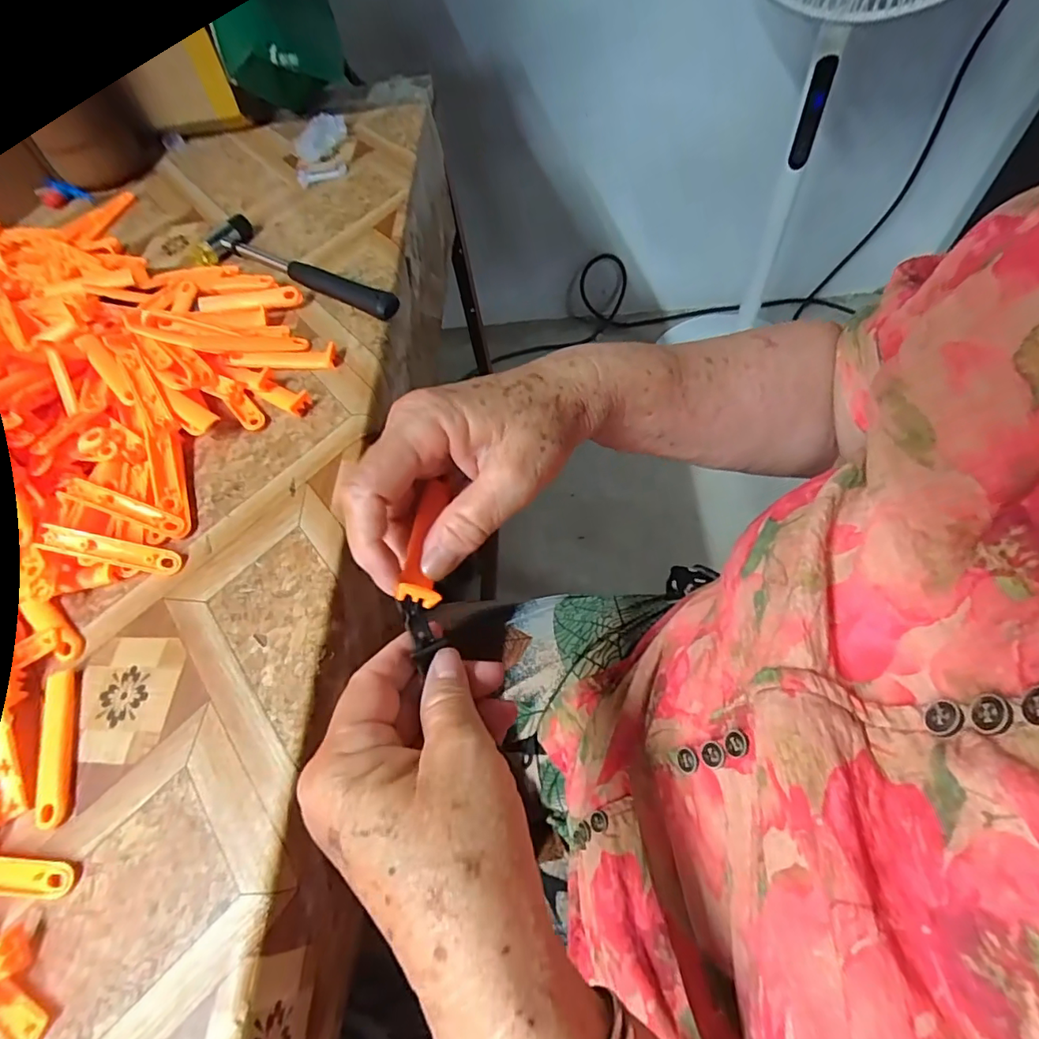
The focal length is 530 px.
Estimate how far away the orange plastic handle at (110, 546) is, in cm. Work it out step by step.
Endpoints: (41, 537), (181, 567)
Actual span ~ 8.4 cm
Span in the image = sqrt((181 - 41)**2 + (567 - 537)**2) = 143 px
Distance from the camera = focal length * actual span / span in the image = 530 * 8.4 / 143 = 31.1 cm
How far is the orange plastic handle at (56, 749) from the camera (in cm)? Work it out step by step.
Endpoints: (64, 669), (51, 830)
Actual span ~ 8.2 cm
Span in the image = sqrt((64 - 51)**2 + (830 - 669)**2) = 162 px
Distance from the camera = focal length * actual span / span in the image = 530 * 8.2 / 162 = 26.8 cm
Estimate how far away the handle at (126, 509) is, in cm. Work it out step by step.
Endpoints: (65, 484), (190, 532)
Actual span ~ 8.2 cm
Span in the image = sqrt((190 - 65)**2 + (532 - 484)**2) = 134 px
Distance from the camera = focal length * actual span / span in the image = 530 * 8.2 / 134 = 32.4 cm
